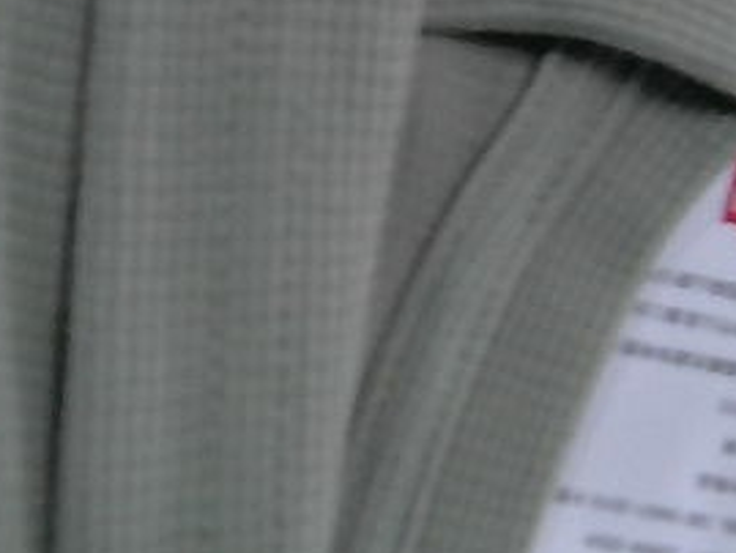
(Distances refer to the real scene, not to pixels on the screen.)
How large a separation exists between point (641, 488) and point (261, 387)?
49 mm

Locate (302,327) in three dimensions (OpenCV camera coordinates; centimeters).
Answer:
(-0.7, 0.5, 13.3)

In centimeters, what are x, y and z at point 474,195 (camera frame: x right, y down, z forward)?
(1.2, -0.9, 14.1)

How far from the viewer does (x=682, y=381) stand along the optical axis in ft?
0.49

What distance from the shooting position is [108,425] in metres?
0.13

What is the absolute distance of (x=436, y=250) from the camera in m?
0.14

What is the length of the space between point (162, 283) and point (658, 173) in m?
0.06

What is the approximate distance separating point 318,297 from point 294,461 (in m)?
0.02

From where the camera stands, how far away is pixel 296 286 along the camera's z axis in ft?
0.43

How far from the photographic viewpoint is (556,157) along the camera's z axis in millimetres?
142

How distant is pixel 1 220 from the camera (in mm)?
132

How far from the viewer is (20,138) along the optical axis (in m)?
0.13

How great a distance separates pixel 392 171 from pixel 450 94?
1.1 centimetres

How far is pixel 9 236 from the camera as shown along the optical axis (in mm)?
132

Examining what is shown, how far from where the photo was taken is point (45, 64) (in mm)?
131

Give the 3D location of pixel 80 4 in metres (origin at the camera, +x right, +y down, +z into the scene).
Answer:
(-0.030, -0.029, 0.131)

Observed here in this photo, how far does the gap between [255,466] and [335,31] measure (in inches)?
1.82
